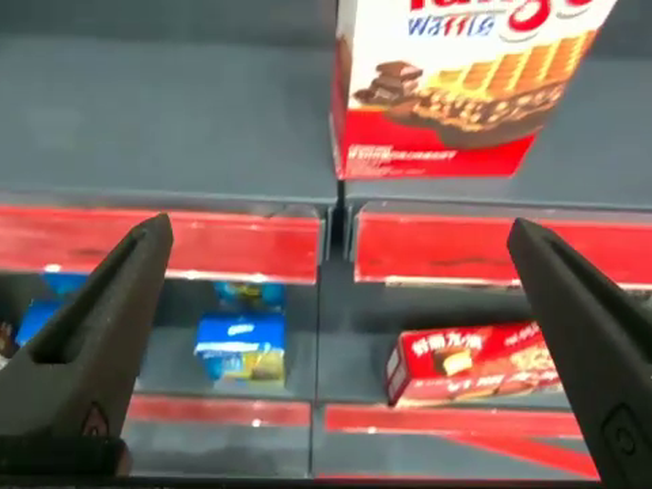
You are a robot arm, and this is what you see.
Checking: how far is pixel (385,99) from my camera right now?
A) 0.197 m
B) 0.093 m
A)

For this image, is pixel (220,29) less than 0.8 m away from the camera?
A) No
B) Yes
B)

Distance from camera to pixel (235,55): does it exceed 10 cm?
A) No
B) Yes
B)

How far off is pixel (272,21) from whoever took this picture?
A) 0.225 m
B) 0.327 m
B)

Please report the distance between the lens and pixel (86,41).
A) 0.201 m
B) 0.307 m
B)

